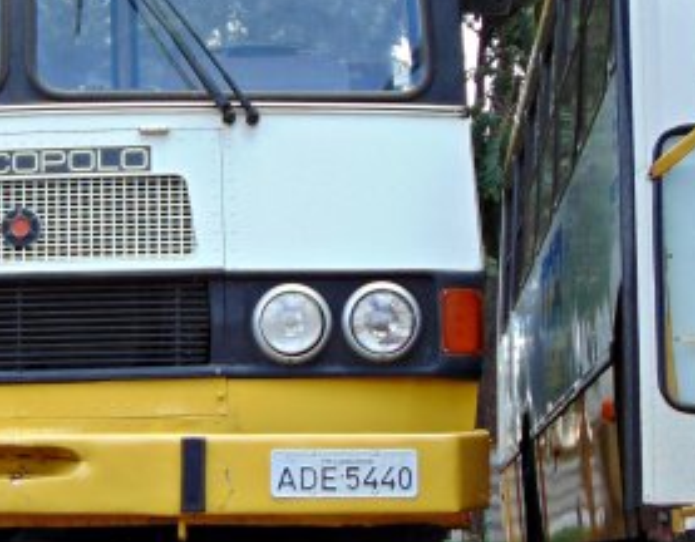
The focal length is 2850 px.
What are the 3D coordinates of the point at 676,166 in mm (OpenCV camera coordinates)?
(946, -300, 8218)

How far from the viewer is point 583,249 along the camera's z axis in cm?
1030

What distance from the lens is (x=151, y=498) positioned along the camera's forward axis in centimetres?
868

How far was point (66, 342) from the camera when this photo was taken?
8.85 metres

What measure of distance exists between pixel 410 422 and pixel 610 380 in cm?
65

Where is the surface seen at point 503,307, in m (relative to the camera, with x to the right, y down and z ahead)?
(1.01, 0.23, 18.51)

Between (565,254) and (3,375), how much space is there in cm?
323

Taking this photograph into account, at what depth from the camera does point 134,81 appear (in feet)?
30.0

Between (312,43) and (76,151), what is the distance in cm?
86

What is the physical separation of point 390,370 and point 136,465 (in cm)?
85

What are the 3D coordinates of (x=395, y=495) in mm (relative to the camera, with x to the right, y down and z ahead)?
(145, 686, 8740)

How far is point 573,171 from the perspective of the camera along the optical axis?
11.1 metres

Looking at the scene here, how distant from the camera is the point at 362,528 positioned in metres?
9.50

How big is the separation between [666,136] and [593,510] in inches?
90.9

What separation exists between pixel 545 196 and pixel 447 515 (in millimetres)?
4524

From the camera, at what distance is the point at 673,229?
8.21 metres

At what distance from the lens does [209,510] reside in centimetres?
866

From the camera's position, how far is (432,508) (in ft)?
28.7
